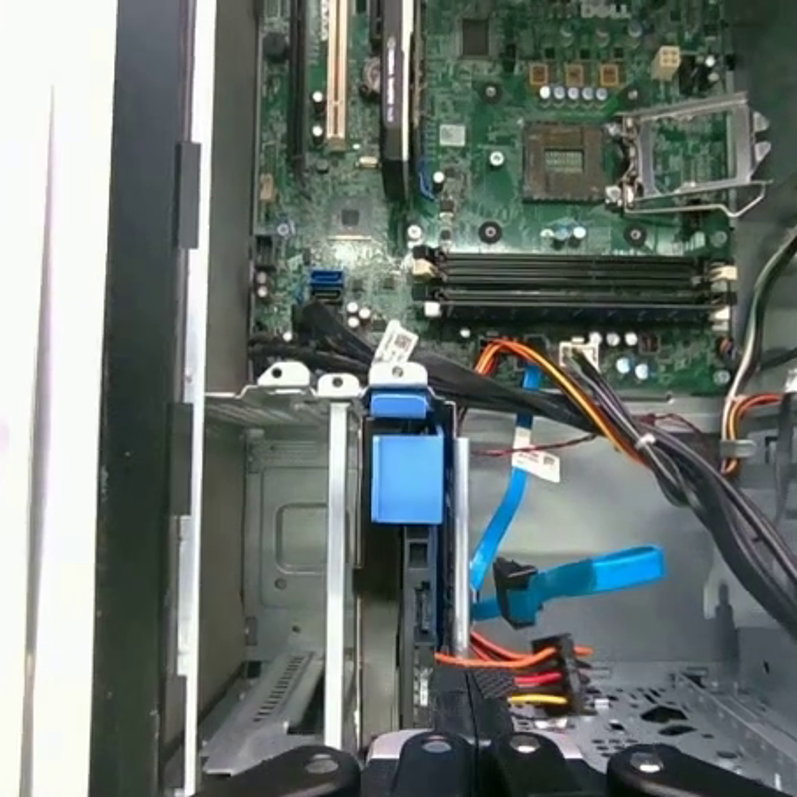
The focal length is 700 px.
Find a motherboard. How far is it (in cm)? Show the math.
Location: (488, 168)
Endpoints: (260, 183), (726, 199)
Span in the image = √((726 - 260)² + (199 - 183)²) = 466 px
True span ≈ 23.5 cm
Depth = focal length × true span / span in the image = 700 × 23.5 / 466 = 35.3 cm
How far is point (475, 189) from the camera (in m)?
0.358
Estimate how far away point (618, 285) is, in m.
0.348
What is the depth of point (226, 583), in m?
0.315
